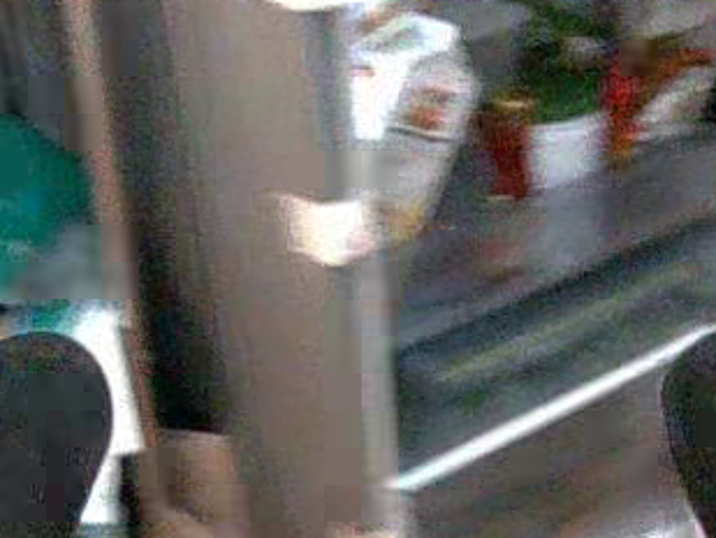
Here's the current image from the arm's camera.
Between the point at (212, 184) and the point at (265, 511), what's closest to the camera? The point at (212, 184).
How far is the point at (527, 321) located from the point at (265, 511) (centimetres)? Around 28.0 centimeters.
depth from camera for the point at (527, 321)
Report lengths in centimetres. Around 80.9 centimeters.
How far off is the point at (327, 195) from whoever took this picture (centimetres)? Around 50.1 centimeters.
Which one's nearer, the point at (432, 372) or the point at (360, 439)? The point at (360, 439).
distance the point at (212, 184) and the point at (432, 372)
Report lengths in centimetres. Around 25.2 centimeters.
